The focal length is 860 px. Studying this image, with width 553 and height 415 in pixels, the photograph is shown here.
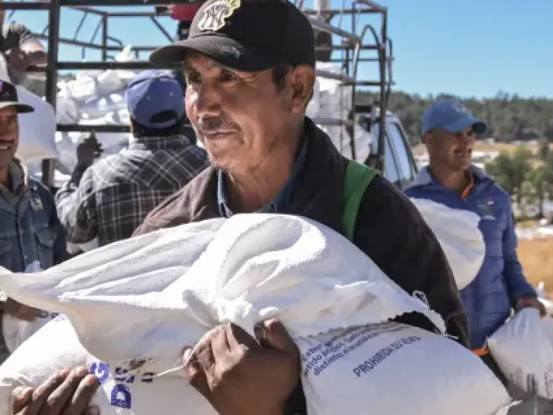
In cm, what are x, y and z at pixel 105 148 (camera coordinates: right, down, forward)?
(-111, -38, 561)

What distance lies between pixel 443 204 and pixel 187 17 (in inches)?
66.2

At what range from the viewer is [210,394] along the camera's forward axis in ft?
4.25

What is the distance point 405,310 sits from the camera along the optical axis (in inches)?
53.2

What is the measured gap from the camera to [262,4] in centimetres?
148

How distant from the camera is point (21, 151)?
12.6 feet

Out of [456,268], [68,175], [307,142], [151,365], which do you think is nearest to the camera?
[151,365]

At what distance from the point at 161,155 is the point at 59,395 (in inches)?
79.1

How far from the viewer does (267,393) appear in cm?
127

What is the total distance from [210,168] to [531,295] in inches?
99.3

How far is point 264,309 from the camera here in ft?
4.21

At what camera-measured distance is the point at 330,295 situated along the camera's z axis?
1299mm

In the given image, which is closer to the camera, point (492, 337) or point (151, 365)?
point (151, 365)

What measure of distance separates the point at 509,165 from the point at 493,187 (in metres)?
41.7

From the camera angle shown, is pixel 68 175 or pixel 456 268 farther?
pixel 68 175

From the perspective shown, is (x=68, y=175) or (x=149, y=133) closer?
(x=149, y=133)

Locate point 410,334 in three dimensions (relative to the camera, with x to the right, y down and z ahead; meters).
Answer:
(0.22, 0.20, 1.40)

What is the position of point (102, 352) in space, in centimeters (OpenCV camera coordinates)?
(-28, 23, 139)

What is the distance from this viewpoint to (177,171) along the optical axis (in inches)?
132

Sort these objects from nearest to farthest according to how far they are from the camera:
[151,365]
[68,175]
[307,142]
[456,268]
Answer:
1. [151,365]
2. [307,142]
3. [456,268]
4. [68,175]

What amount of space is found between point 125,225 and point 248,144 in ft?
6.13

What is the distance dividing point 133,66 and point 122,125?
405 millimetres

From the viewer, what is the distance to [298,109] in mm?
1591
